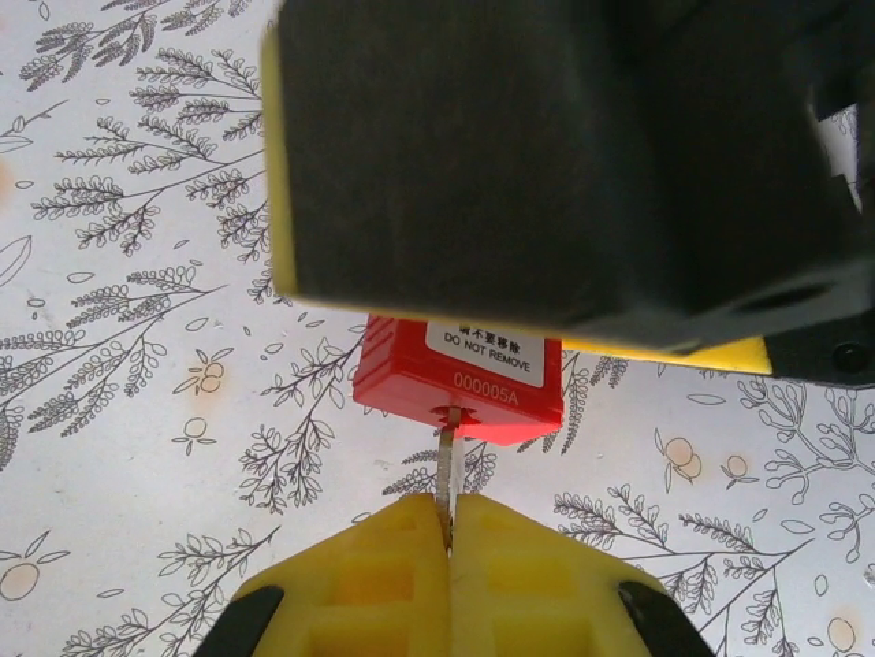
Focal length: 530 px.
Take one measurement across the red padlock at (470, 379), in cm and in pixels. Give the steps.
Real span ~ 4.2 cm
Endpoints: (361, 356), (562, 399)
Apparent span = sqrt((562 - 361)**2 + (399 - 356)**2) = 206 px
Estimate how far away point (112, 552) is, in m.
0.134
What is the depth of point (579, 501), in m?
0.159
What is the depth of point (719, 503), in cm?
16.6
